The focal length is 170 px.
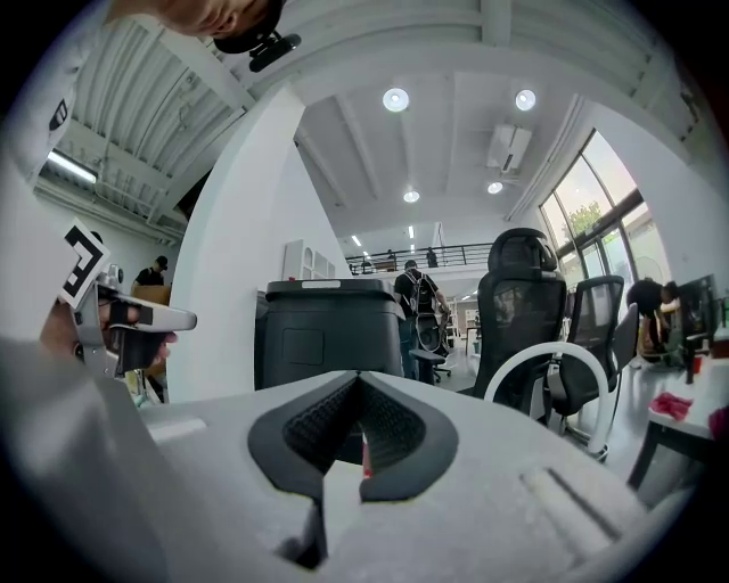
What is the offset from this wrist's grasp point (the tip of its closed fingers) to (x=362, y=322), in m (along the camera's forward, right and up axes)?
(0.472, 0.014, -0.058)

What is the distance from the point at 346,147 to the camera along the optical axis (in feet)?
12.642

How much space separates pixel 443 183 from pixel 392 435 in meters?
5.940

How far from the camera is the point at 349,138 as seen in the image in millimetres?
3609

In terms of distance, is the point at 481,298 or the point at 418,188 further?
the point at 418,188

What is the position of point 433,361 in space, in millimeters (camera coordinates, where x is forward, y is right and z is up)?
(638, 294, -289)

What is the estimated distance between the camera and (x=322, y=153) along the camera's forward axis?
397.8 centimetres

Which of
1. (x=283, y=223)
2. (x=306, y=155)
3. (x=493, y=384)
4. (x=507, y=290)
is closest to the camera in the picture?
(x=493, y=384)

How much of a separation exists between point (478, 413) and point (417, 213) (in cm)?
624.8

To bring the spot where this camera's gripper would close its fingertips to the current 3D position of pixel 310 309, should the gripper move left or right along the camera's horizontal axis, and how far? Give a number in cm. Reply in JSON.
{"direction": "left", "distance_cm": 16.9}

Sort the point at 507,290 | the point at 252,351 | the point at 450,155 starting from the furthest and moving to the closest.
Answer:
the point at 450,155 > the point at 252,351 > the point at 507,290

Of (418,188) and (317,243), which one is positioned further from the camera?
(418,188)

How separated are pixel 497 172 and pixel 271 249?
19.049ft

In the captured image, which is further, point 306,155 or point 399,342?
point 306,155

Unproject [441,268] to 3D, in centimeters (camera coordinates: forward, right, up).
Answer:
(493.4, 245.1, 67.1)

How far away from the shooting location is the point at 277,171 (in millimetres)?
674

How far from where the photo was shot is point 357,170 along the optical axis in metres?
4.541

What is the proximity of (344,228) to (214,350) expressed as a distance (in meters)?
6.528

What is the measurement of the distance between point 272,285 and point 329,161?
5.207m

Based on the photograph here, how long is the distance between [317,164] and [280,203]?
3220 mm

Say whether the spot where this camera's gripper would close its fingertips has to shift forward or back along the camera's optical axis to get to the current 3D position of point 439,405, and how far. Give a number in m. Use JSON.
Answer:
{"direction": "back", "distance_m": 0.041}

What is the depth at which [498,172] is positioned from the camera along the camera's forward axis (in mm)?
3464

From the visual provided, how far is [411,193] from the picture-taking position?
15.378 feet

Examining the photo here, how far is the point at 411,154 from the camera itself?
3.733m

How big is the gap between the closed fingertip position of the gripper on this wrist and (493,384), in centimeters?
26.1

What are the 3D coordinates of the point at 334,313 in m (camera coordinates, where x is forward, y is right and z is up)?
(0.583, -0.090, -0.081)

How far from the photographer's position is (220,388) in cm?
39.1
